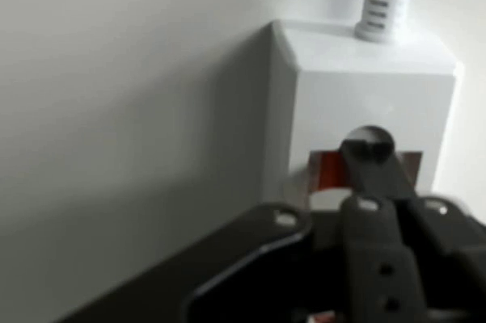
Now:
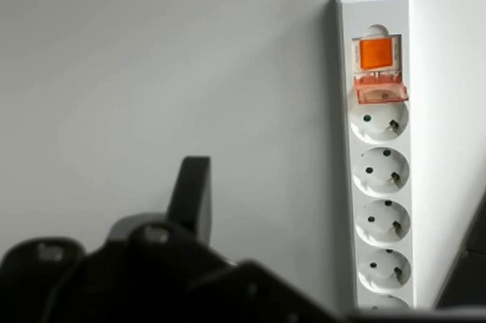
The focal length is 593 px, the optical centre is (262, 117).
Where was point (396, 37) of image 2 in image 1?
[411, 157]
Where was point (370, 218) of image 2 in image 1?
out of view
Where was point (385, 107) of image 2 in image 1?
hidden
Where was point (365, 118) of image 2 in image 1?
hidden
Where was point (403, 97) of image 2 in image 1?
hidden
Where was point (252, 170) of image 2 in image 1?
out of view
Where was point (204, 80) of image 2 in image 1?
out of view
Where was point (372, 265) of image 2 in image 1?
out of view
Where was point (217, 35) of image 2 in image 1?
out of view
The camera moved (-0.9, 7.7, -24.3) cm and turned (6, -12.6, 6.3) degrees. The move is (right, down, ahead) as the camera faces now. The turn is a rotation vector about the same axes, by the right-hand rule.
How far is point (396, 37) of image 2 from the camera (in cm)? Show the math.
Same point in image 1: (411, 157)
Lens distortion: small
With the camera's turn undone = (411, 157) rotated by (-6, 12.6, -6.3) degrees = (571, 200)
Shift in x = 571 - 396 = 175 px
Pixels from centre = 571 - 262 = 309 px
Depth = (focal length * move right - pixels from centre * move ahead) / shift = (593 * (-0.9) - 309 * (-24.3)) / 175 = (-533.7 - (-7508.7)) / 175 = 6975 / 175 = 39.9 cm
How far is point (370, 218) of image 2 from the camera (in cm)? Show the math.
Same point in image 1: out of view, so can't triangulate
Estimated depth ~ 46.2 cm
